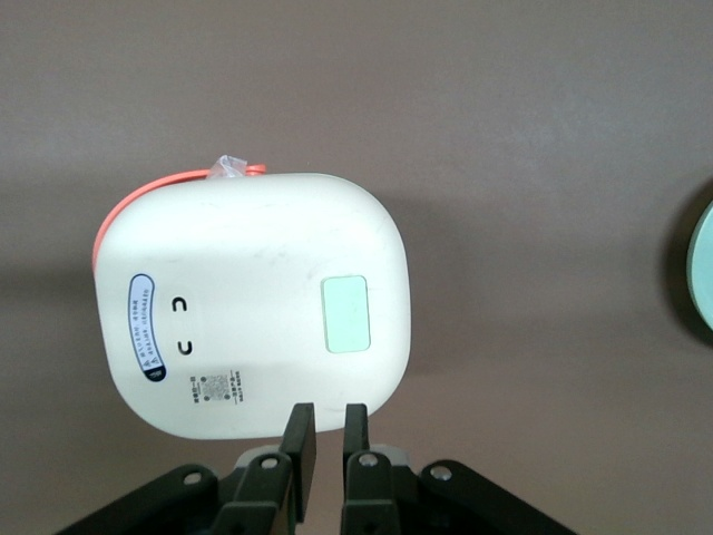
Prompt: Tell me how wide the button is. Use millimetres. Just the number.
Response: 25

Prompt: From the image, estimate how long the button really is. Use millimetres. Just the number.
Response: 44

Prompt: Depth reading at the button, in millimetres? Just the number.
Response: 244

